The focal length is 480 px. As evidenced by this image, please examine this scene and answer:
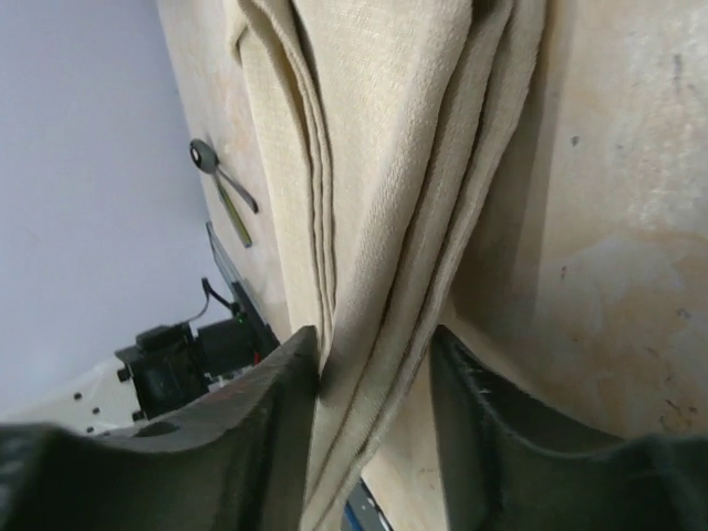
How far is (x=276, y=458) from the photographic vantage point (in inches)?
3.34

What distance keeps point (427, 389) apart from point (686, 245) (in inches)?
4.99

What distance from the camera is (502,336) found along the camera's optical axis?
0.434ft

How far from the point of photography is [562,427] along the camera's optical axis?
0.236 ft

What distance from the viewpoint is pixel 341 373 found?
136 millimetres

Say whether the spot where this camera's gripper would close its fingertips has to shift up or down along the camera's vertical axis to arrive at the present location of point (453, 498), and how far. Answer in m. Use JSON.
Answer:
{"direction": "down", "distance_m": 0.028}

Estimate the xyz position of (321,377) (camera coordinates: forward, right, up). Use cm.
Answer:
(14.3, -0.9, -3.3)

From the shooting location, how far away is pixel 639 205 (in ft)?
0.269

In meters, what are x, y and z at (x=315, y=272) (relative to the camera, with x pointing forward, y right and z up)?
(0.208, -0.016, -0.003)

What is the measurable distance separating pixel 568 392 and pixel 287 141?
0.147 meters

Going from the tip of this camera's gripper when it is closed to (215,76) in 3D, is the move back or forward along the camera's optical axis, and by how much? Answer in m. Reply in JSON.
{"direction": "forward", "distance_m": 0.266}

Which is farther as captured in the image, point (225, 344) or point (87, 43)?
point (87, 43)

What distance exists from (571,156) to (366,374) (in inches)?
3.14

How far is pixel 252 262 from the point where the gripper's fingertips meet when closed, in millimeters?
372

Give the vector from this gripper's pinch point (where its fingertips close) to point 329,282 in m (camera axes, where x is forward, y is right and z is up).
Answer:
(0.048, -0.016, 0.014)

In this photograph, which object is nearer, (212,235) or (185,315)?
(212,235)

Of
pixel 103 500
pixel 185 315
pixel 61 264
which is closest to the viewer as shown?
pixel 103 500

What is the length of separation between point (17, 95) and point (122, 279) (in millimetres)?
295

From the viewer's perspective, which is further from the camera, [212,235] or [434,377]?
[212,235]

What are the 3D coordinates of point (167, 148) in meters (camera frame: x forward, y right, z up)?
(0.754, -0.284, 0.179)

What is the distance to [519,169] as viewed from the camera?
0.108m

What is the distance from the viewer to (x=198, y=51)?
0.455m

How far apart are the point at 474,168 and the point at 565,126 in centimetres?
2.2

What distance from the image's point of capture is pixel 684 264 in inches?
3.04

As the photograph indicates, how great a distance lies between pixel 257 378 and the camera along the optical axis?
9.9cm

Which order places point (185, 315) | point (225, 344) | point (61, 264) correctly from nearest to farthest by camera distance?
point (225, 344) → point (61, 264) → point (185, 315)

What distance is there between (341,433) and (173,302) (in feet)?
2.534
